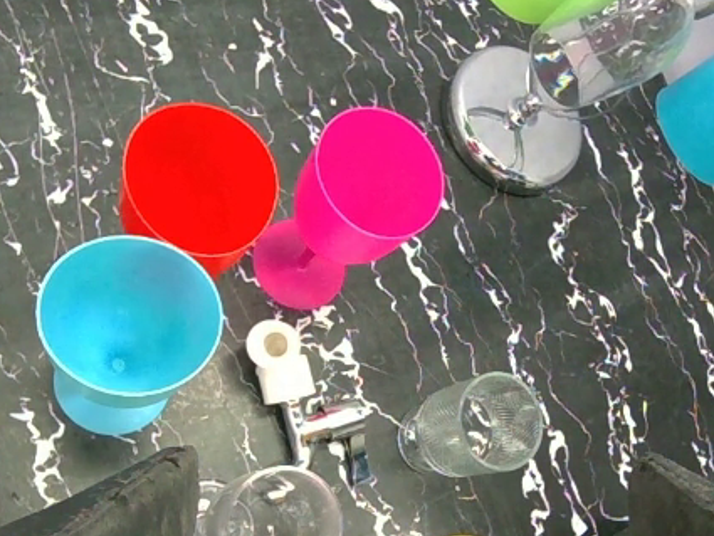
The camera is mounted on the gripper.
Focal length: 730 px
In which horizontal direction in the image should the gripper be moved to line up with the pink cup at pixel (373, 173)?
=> Left.
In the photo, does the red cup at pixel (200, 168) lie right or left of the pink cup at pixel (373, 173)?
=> Left.
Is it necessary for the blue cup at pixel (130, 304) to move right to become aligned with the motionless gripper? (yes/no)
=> Yes.
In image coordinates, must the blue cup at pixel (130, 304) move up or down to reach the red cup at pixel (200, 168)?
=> Up.
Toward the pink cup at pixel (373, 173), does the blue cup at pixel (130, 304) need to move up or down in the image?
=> Up.
